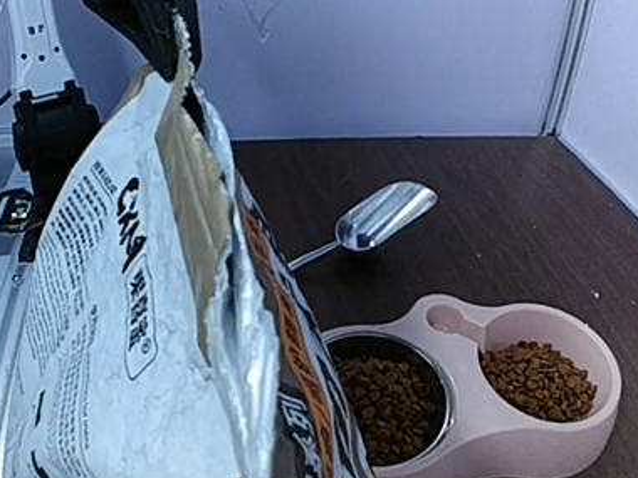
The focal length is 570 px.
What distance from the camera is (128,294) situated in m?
0.169

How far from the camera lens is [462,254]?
620 mm

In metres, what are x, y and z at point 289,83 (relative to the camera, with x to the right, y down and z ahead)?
(-0.040, -0.223, 0.793)

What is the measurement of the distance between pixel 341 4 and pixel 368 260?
37.9 centimetres

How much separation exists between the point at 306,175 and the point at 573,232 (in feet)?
1.153

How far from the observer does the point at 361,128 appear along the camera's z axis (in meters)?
0.862

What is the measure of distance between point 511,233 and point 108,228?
0.553 m

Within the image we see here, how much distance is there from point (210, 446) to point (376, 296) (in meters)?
0.444

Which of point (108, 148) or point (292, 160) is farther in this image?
point (292, 160)

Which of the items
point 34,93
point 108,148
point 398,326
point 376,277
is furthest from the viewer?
point 376,277

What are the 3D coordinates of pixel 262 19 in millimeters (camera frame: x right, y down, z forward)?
(-74, -299, 734)

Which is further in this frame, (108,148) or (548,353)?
(548,353)

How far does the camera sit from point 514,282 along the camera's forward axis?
1.937 feet

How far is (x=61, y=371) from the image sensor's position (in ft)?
0.638

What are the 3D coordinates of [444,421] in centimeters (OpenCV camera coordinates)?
(8.9, 12.9, 38.3)

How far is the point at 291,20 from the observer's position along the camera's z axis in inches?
29.32

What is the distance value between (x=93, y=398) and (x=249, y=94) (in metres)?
0.677

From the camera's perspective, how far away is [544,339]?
48.4 cm

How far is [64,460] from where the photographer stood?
0.167 m

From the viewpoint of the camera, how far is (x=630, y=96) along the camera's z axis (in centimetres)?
75.0

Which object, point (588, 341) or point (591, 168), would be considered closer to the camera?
point (588, 341)

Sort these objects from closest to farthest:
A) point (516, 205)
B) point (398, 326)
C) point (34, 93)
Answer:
point (398, 326) < point (34, 93) < point (516, 205)

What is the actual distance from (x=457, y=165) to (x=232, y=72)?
0.342 m
